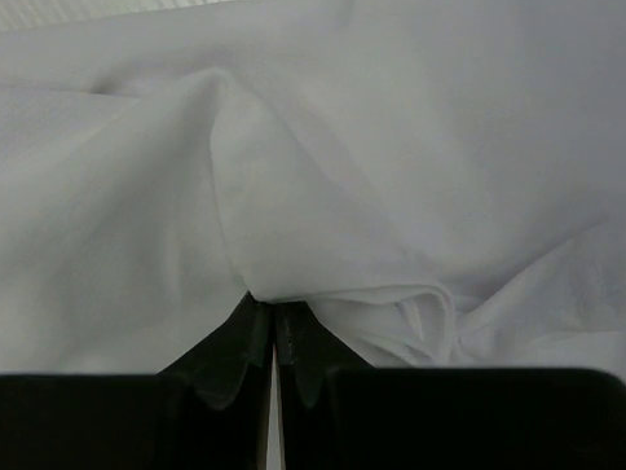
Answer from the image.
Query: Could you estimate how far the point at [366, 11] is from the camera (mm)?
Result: It's roughly 154 mm from the lens.
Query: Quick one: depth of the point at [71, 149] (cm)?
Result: Roughly 13.6 cm.
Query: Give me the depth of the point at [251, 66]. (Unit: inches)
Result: The depth is 5.8 in.
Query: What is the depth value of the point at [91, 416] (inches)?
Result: 1.2 in from the camera.
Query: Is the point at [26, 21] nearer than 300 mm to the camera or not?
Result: yes
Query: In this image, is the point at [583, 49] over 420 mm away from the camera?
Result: no
